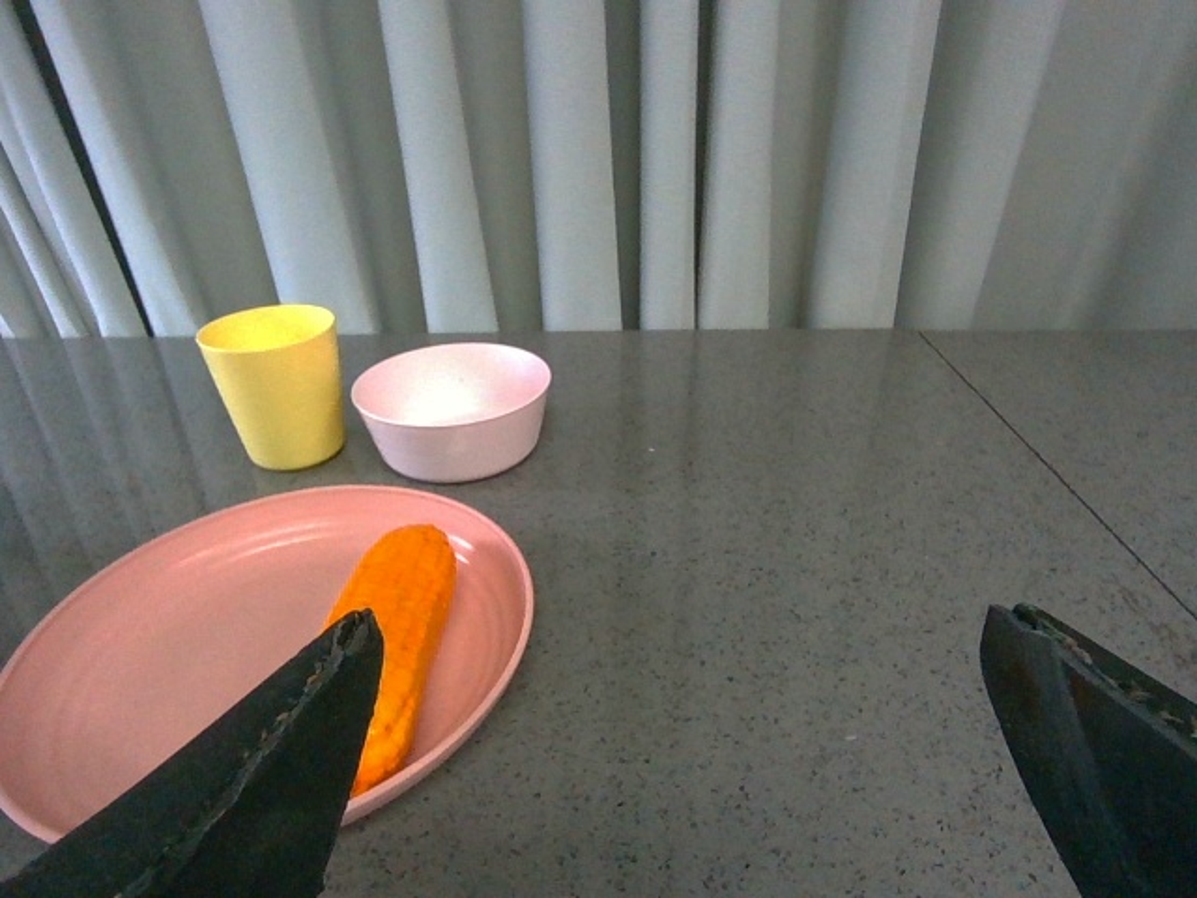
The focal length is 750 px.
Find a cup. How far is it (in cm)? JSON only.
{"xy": [272, 356], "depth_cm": 40.4}
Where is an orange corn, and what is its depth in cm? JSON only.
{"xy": [404, 579], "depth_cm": 30.3}
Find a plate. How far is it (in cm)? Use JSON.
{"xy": [156, 646], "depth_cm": 31.6}
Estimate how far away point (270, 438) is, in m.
0.437
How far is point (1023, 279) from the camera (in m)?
0.661
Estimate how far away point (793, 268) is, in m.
0.658
